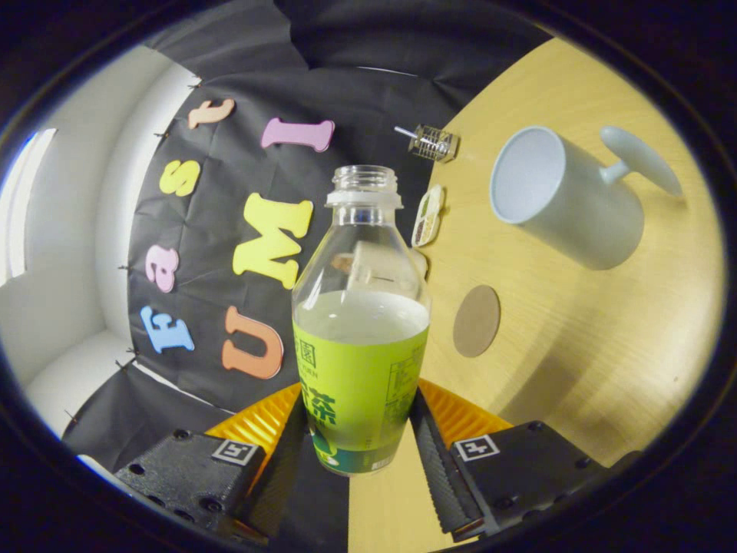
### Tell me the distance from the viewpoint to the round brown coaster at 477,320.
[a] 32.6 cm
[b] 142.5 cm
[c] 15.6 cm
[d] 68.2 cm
[a] 32.6 cm

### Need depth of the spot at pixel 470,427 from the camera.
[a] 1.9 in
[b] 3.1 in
[b] 3.1 in

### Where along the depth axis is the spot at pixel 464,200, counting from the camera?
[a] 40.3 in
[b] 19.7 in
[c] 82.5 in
[b] 19.7 in

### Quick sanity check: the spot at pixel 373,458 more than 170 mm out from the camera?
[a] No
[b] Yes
[a] No

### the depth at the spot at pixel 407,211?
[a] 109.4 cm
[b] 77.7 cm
[b] 77.7 cm

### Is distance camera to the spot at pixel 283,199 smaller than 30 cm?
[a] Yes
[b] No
[b] No

